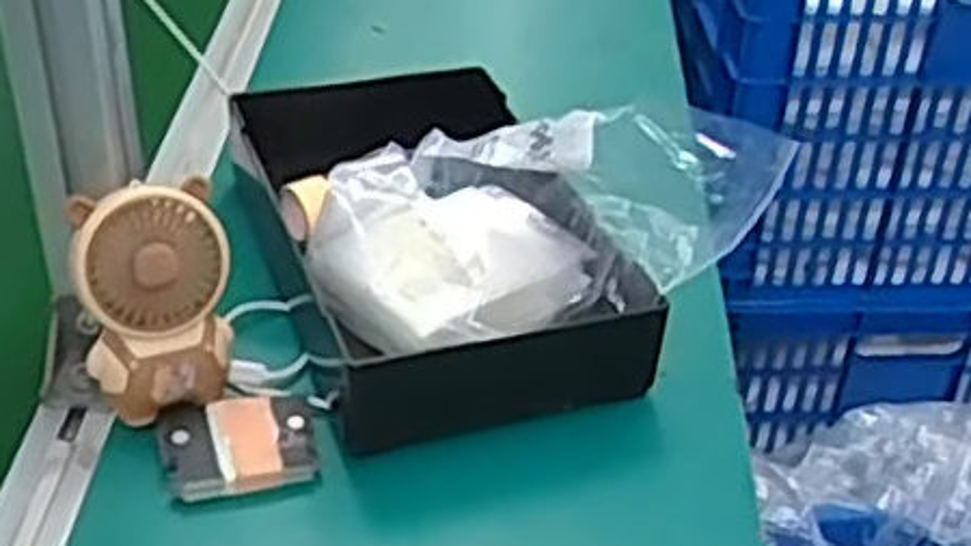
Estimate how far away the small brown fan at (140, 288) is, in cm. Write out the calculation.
Edge pixels: (149, 182), (149, 425)
True size ≈ 11.0 cm
Size in the image = 425 - 182 = 243 px
Focal length ≈ 1320 px
Distance = focal length * true size / size in the image = 1320 * 11.0 / 243 = 59.8 cm
